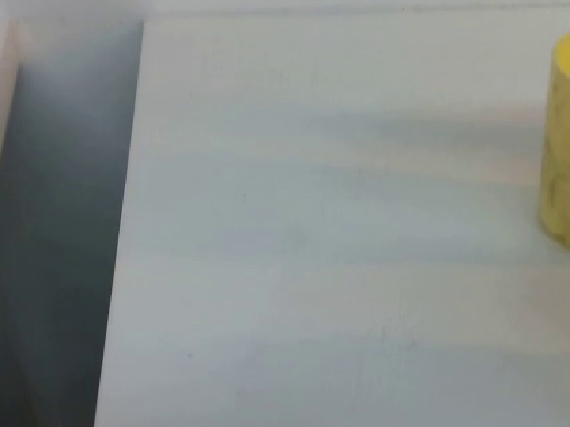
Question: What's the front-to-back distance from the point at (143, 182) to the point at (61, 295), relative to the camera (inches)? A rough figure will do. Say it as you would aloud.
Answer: twelve inches

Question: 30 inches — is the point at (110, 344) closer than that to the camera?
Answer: yep

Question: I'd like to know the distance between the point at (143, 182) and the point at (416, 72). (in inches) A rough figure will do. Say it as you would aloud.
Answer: eight inches

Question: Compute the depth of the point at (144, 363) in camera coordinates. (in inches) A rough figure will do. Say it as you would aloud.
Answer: thirteen inches

